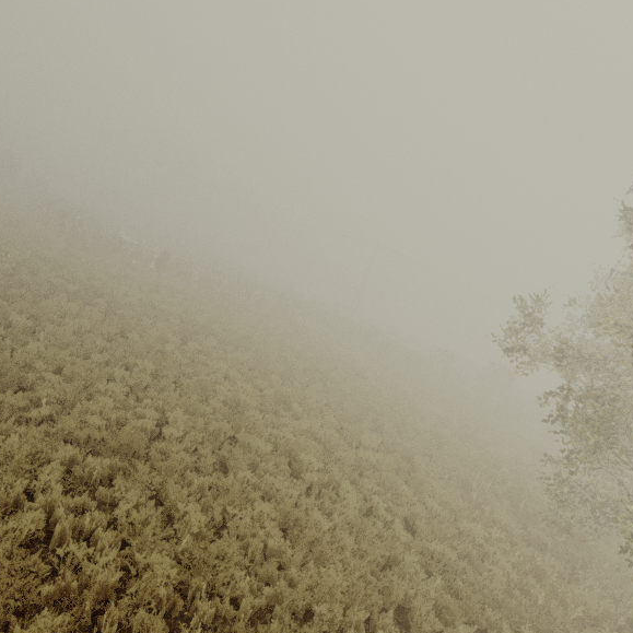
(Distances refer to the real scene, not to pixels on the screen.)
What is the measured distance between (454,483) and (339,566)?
22.6 feet

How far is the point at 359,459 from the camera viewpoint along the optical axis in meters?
10.6

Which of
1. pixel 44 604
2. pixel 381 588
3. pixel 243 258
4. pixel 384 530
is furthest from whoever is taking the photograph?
pixel 243 258

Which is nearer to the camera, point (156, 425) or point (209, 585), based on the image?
point (209, 585)

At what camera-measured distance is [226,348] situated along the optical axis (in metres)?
15.5

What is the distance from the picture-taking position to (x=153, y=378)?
10484 millimetres

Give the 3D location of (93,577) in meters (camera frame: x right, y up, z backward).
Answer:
(-2.82, -3.31, -4.50)

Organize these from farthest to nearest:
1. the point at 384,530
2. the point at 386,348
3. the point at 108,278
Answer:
the point at 386,348 > the point at 108,278 > the point at 384,530

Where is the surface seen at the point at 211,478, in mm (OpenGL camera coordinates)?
(-2175, -3354, -7326)

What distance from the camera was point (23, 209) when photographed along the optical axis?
26906 mm

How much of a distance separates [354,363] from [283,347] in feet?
16.7

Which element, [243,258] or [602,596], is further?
[243,258]

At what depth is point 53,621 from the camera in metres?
3.99

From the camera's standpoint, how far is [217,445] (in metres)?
8.67

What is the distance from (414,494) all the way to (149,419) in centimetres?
776

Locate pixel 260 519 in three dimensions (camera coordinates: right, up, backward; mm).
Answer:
(-1068, -3897, -6793)

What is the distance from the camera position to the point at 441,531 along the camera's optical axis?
8.19 m

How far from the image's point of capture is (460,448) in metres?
14.9

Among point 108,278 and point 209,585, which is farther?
point 108,278

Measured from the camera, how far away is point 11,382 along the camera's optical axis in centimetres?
740

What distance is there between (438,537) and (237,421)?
5710 millimetres

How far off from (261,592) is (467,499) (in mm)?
8116
